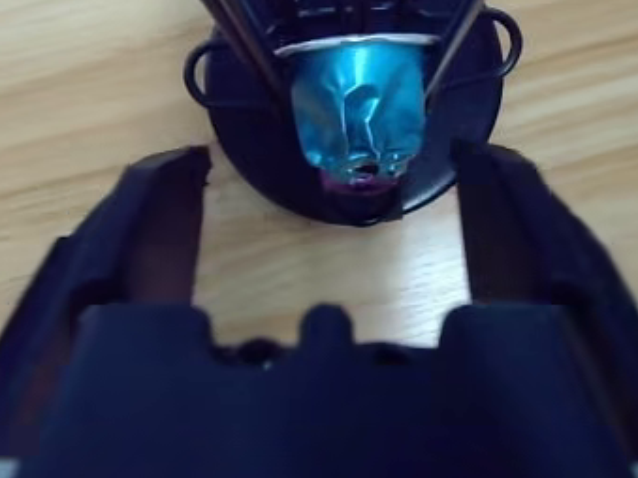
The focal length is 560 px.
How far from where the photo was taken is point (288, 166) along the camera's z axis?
20.2 centimetres

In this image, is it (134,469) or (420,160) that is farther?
(420,160)

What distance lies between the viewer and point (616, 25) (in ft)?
0.663

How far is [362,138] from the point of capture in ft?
0.440

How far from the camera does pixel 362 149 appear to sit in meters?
0.136

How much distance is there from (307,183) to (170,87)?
0.068 meters

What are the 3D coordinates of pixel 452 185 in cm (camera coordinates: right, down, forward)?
(4.9, -2.0, 20.4)

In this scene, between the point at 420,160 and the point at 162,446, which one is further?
the point at 420,160

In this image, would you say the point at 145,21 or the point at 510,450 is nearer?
the point at 510,450

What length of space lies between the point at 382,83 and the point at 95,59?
138 mm

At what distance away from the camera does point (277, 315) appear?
213 millimetres

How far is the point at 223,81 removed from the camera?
0.669 feet

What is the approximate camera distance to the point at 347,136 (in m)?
0.134

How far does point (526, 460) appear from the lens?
49 mm

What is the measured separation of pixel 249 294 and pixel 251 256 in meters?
0.014

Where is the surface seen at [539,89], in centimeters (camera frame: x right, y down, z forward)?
(8.3, -5.6, 20.5)

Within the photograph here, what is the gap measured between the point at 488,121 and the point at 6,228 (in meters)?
0.188

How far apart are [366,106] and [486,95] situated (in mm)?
85

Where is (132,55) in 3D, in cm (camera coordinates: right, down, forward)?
(-7.3, -7.2, 21.5)

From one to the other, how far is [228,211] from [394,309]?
0.237 feet

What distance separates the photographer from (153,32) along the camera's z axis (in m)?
0.214
